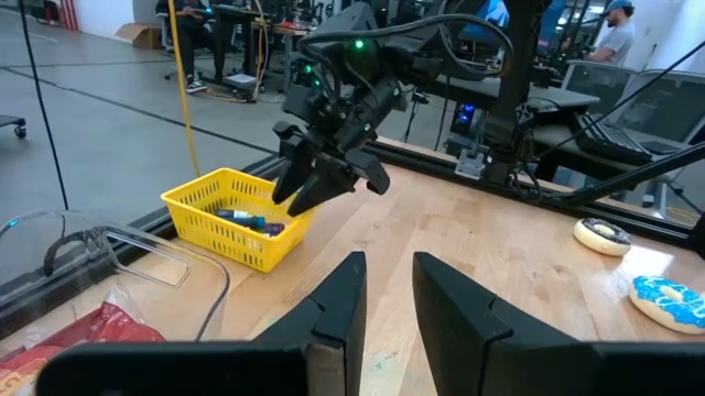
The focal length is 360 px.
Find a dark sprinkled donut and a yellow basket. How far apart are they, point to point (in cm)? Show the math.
Dark sprinkled donut: at (618, 237), depth ≈ 56.9 cm
Yellow basket: at (231, 190), depth ≈ 48.8 cm
Difference in the image plane ≈ 59.8 cm
Depth difference = 56.9 − 48.8 = 8.1 cm
Straight-line distance = √(difference in the image plane² + depth difference²) = √(59.8² + 8.1²) = 60.3 cm
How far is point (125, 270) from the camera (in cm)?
36.9
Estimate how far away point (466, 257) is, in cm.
49.3
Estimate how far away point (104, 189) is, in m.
1.99
